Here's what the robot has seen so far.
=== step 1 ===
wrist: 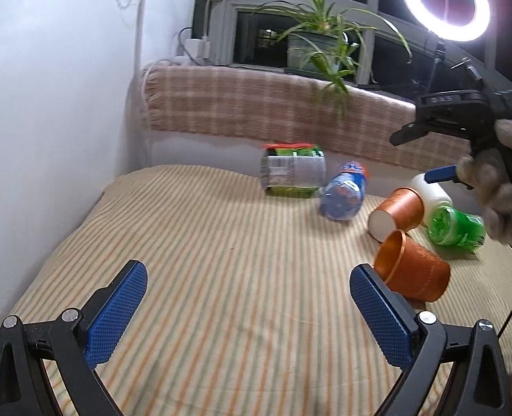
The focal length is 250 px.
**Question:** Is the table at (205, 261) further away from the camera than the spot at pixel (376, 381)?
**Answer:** yes

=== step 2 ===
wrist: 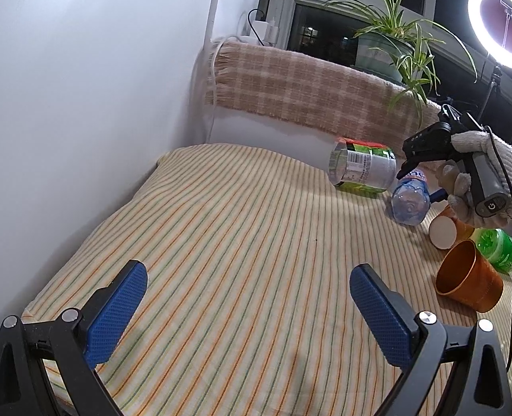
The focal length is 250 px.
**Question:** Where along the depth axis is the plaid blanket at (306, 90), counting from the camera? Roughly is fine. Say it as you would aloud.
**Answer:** four hundred five millimetres

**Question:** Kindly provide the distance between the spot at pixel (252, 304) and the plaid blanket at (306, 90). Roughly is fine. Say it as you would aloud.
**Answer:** three hundred seventy-six millimetres

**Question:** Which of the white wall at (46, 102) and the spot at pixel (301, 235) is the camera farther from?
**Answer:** the spot at pixel (301, 235)

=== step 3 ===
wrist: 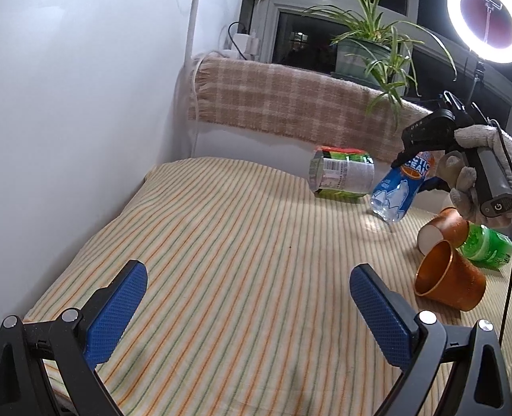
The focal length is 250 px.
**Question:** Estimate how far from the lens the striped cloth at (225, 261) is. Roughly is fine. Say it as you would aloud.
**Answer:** two hundred forty-seven millimetres

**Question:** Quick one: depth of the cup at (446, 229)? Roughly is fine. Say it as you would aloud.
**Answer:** two hundred seventy-five millimetres

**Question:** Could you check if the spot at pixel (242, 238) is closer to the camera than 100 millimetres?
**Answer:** no

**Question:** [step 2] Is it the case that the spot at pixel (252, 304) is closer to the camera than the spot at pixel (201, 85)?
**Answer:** yes

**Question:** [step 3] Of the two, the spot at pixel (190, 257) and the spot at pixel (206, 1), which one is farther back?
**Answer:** the spot at pixel (206, 1)

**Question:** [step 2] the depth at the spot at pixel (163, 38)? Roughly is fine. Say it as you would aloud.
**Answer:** two hundred seventy-nine millimetres

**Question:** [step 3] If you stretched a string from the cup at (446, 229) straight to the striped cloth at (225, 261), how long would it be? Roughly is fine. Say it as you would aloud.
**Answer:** three hundred eight millimetres

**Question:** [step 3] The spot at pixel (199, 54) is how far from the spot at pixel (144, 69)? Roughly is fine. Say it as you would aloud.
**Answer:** one hundred seventy millimetres

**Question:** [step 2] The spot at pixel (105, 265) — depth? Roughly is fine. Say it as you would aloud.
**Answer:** one hundred seventy-four millimetres

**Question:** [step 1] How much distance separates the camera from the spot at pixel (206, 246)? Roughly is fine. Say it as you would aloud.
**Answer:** two hundred eighty-three millimetres

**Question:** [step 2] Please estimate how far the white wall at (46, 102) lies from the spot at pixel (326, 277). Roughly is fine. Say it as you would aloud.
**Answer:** three hundred thirteen millimetres

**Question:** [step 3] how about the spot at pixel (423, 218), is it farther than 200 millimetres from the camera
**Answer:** yes

